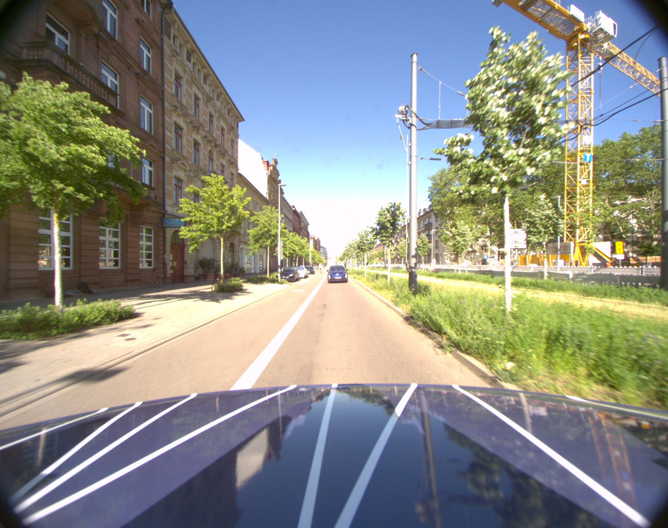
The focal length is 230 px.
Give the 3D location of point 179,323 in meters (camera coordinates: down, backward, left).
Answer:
(1.66, -6.88, 4.57)

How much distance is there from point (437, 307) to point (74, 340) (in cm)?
814

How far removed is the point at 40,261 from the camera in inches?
372

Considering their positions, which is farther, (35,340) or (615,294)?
(615,294)

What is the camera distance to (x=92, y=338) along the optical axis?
537cm

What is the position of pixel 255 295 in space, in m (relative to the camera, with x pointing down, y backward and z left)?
(1.62, -13.15, 4.46)

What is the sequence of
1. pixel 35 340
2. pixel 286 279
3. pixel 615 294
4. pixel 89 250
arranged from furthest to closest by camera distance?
pixel 286 279 → pixel 89 250 → pixel 615 294 → pixel 35 340

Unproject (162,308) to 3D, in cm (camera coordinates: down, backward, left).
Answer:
(156, -864, 638)

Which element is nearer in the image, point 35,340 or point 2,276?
point 35,340

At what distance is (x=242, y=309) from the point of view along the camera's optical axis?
9.33 meters

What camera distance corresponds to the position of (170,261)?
16.9 meters

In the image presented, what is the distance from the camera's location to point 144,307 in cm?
894

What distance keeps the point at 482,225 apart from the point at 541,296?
38.1 metres

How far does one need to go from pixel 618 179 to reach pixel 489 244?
20802 millimetres

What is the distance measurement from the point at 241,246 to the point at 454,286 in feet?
77.6

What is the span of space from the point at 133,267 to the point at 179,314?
8344 mm

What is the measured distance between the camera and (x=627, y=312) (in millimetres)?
7729

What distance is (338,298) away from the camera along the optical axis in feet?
38.8

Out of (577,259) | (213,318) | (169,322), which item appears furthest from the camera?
(577,259)

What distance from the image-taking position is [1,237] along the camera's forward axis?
8185 mm

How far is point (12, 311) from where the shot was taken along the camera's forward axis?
7.41 metres

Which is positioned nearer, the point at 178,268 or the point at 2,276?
the point at 2,276

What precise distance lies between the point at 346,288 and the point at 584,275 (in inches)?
530
